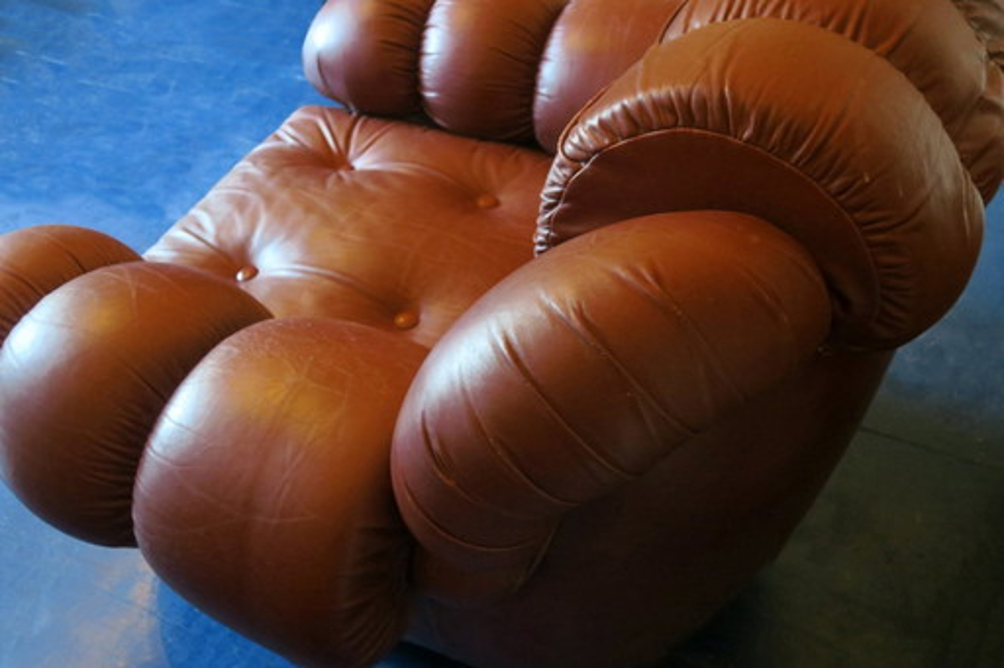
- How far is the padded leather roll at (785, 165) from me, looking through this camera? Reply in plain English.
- Close to 4.1 feet.
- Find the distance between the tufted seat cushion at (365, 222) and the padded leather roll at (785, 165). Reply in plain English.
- It's about 2.1 feet.
